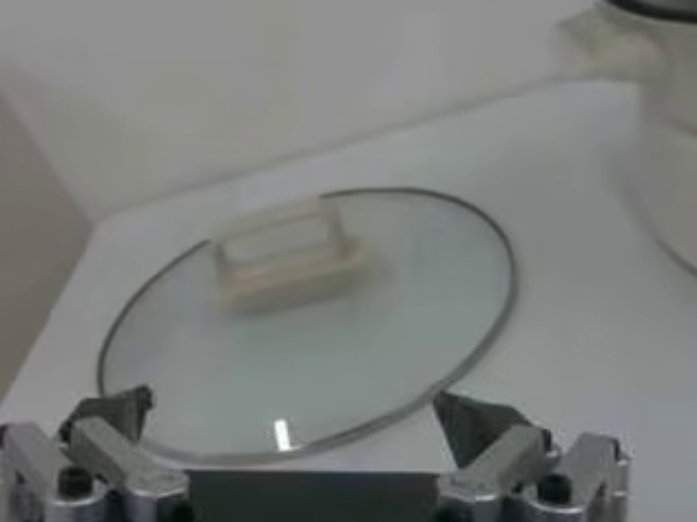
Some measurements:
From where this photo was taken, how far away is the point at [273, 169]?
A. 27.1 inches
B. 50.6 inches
A
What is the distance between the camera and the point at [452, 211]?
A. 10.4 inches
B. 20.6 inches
B
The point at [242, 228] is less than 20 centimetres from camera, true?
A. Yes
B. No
B
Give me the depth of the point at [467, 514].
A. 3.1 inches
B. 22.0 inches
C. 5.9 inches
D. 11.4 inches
C
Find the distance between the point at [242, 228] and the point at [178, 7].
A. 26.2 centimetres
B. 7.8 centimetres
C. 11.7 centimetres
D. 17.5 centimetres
A
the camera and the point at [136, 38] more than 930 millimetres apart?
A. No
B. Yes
A
